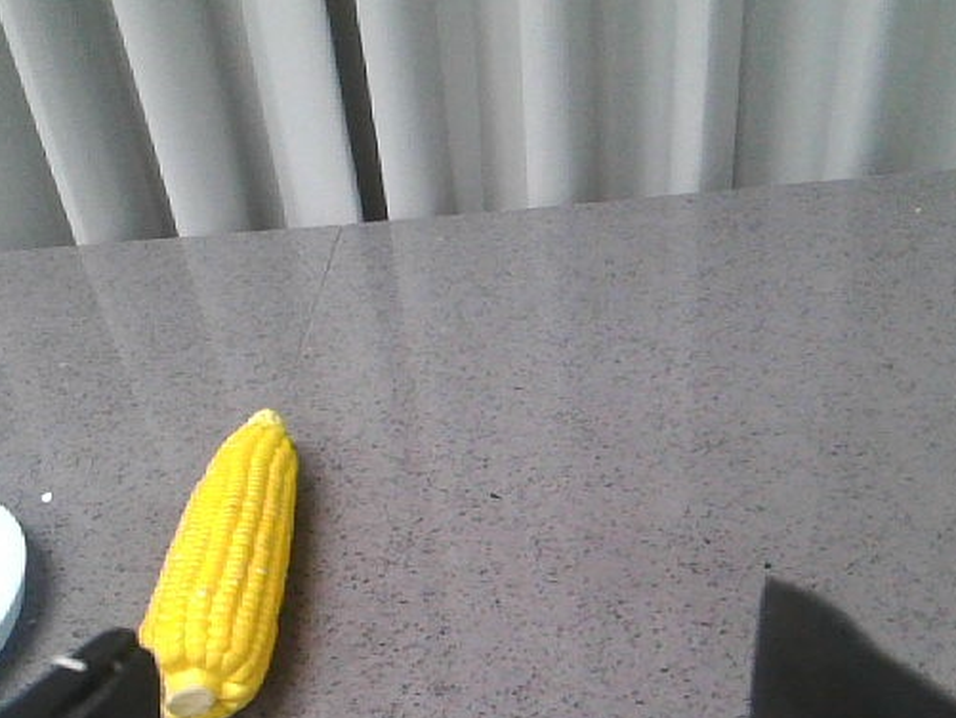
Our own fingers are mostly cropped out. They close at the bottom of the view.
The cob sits 33.7 cm from the camera.
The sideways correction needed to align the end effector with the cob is 8.8 cm to the left.
